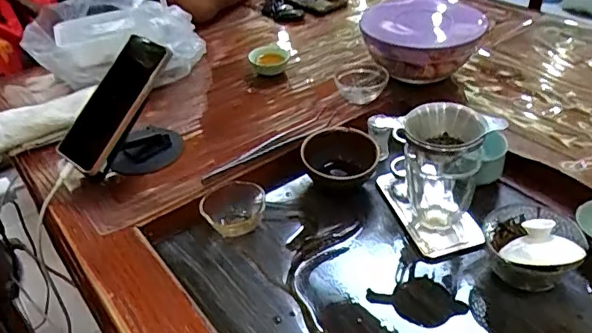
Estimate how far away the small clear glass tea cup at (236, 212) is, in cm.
58.5
